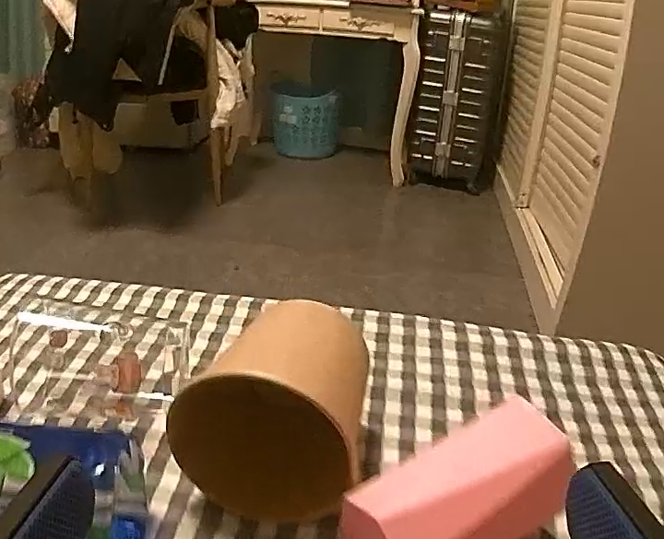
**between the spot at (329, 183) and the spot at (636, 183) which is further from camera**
the spot at (329, 183)

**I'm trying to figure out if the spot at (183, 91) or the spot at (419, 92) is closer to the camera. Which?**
the spot at (183, 91)

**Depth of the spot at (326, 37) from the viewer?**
2.36 meters

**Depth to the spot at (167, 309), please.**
0.40 meters

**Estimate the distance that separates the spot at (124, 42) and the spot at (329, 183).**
1.03 meters

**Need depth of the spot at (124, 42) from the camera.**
1.33 meters

